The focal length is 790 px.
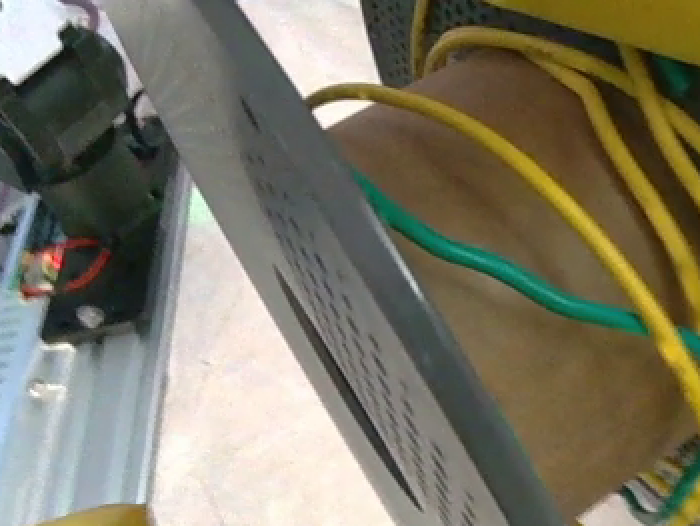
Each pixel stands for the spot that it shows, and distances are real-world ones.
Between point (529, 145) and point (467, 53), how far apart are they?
0.122ft

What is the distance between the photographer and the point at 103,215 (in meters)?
0.52

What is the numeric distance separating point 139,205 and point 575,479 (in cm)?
44.6

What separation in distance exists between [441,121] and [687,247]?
4.1cm

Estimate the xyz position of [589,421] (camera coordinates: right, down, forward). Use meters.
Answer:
(0.037, 0.024, 0.118)

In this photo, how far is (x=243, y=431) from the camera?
0.42 meters

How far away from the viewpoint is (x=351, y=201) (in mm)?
69

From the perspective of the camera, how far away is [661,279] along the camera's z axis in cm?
11.2

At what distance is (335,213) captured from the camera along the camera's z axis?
0.07 metres

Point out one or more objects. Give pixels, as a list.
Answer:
- brown core (491, 389)

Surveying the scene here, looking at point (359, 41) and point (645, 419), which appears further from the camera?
point (359, 41)

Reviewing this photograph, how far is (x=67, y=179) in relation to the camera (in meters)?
0.49

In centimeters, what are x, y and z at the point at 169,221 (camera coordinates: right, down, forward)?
(-11.8, -2.8, 53.7)

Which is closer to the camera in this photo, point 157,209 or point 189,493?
point 189,493

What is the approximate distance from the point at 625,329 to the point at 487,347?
20 mm

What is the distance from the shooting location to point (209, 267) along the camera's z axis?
508 millimetres

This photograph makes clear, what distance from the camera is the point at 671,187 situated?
112 millimetres

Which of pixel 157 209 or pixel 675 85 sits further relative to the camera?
pixel 157 209
